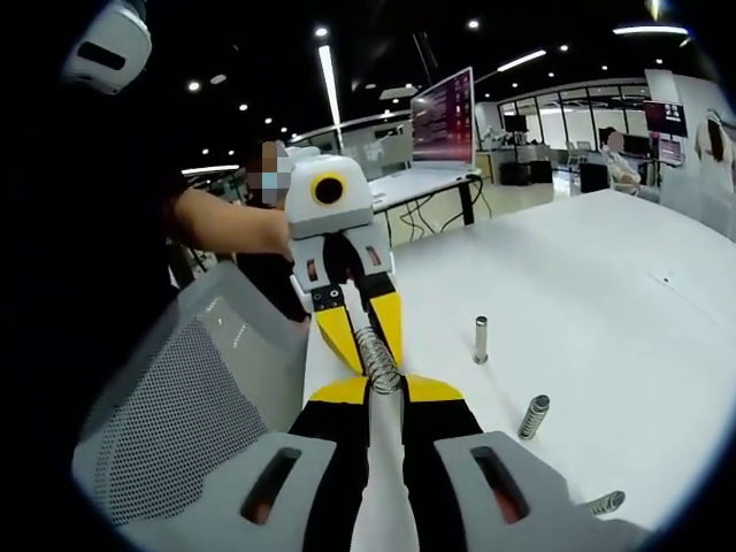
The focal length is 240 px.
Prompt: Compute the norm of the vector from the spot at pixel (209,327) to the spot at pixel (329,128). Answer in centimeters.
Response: ~606.6cm

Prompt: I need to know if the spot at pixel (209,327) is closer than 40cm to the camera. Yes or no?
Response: Yes

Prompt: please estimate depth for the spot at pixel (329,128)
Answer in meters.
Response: ~5.084m

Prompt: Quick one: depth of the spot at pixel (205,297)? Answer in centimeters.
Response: ~23.8cm

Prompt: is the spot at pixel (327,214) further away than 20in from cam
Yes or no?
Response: No

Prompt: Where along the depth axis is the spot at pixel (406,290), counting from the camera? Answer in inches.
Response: ~16.4in

